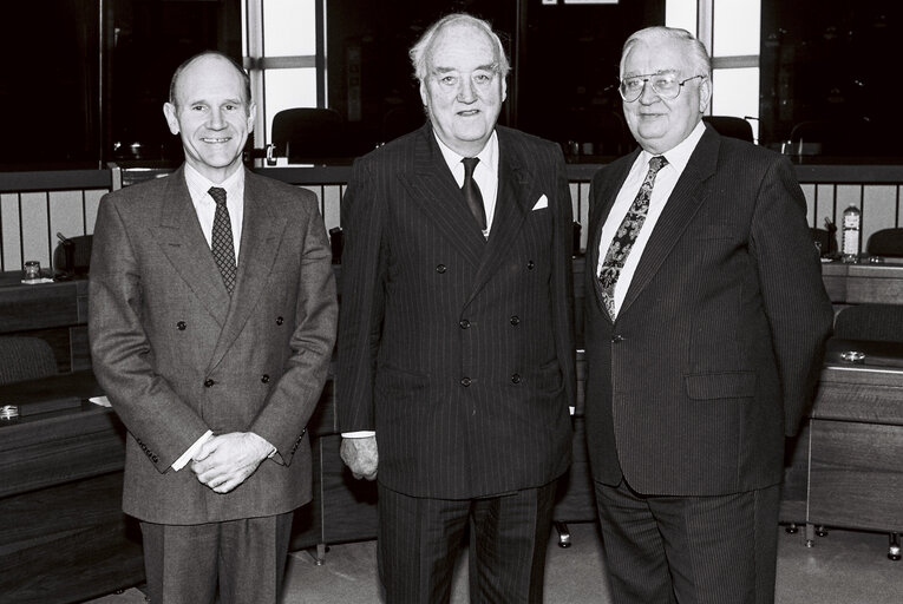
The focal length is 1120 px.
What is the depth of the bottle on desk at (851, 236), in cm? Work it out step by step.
Edge pixels: (851, 204), (850, 261)
True size ≈ 24.4 cm
Size in the image = √((851 − 850)² + (261 − 204)²) = 57 px
Depth = focal length × true size / size in the image = 1120 × 24.4 / 57 = 479.4 cm
